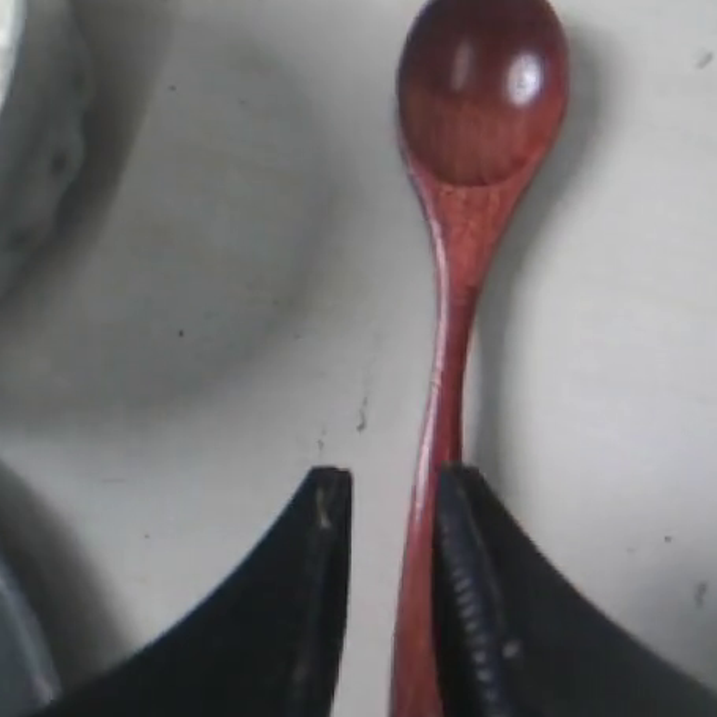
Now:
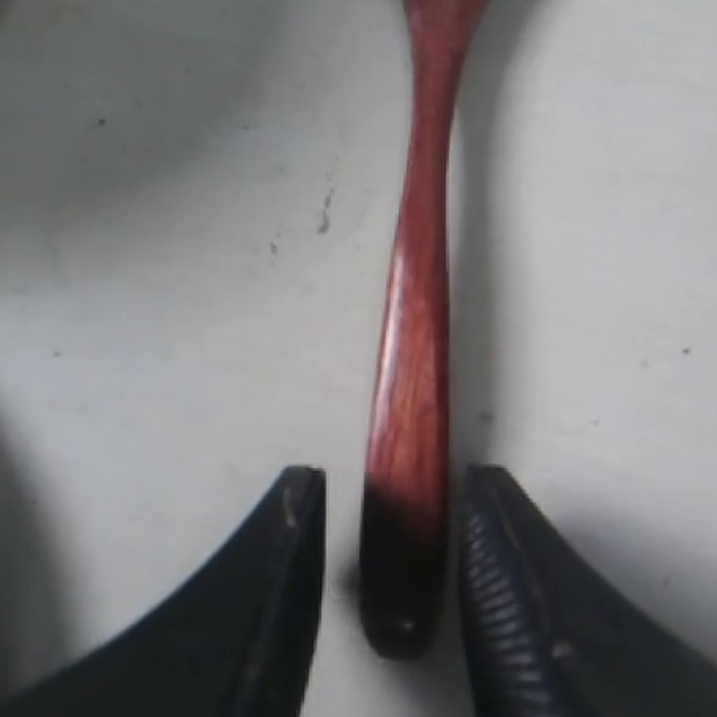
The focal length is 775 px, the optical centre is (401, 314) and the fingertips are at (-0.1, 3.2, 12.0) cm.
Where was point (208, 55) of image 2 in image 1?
[263, 274]
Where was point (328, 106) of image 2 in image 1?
[364, 319]
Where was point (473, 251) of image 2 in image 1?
[488, 446]
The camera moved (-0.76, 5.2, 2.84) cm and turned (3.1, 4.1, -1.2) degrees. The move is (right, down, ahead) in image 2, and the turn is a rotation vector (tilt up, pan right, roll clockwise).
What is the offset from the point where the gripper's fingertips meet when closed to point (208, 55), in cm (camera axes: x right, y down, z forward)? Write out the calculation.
In image 1: (263, 274)
Lens distortion: small
With the camera's turn undone = (263, 274) rotated by (-3.1, -4.1, 1.2) degrees = (206, 312)
Shift in y = 312 - 55 = 257 px
Pixels from centre = 312 - 314 = -2 px
Depth = (focal length * move down - pixels from centre * move ahead) / shift = (775 * 5.2 - (-2) * 2.84) / 257 = (4030 - (-5.68)) / 257 = 4035.68 / 257 = 15.7 cm
Right of the camera = (x - centre x) * depth / focal length = (208 - 401) * 15.7 / 775 = -3.9 cm
Down from the camera = (y - centre y) * depth / focal length = (55 - 314) * 15.7 / 775 = -5.2 cm
From the fingertips = (right, down, depth) - fingertips = (-3.9, -5.2, 15.7) - (-0.1, 3.2, 12.0) = (-3.8, -8.4, 3.7) cm
Between the fingers? no
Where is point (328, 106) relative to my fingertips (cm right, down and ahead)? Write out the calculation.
In image 1: (364, 319)
Lens distortion: small
With the camera's turn undone = (364, 319) rotated by (-3.1, -4.1, 1.2) degrees = (307, 360)
Shift in y = 360 - 106 = 254 px
Pixels from centre = 360 - 314 = 46 px
Depth = (focal length * move down - pixels from centre * move ahead) / shift = (775 * 5.2 - 46 * 2.84) / 254 = (4030 - 130.64) / 254 = 3899.36 / 254 = 15.4 cm
Right of the camera = (x - centre x) * depth / focal length = (328 - 401) * 15.4 / 775 = -1.5 cm
Down from the camera = (y - centre y) * depth / focal length = (106 - 314) * 15.4 / 775 = -4.1 cm
From the fingertips = (right, down, depth) - fingertips = (-1.5, -4.1, 15.4) - (-0.1, 3.2, 12.0) = (-1.4, -7.3, 3.4) cm
Between the fingers? no
